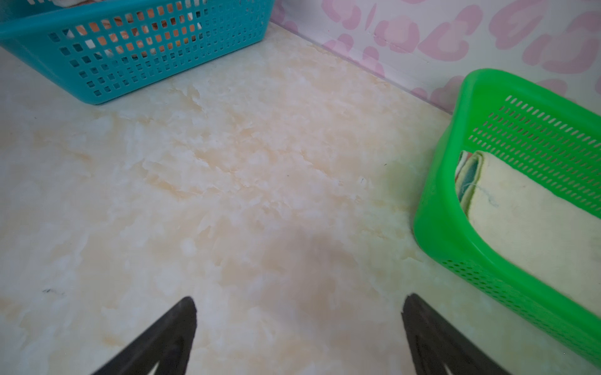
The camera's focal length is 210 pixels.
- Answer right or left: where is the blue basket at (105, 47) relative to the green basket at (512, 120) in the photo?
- left
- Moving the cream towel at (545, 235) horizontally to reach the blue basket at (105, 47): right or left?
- left
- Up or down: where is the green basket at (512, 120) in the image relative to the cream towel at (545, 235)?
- up
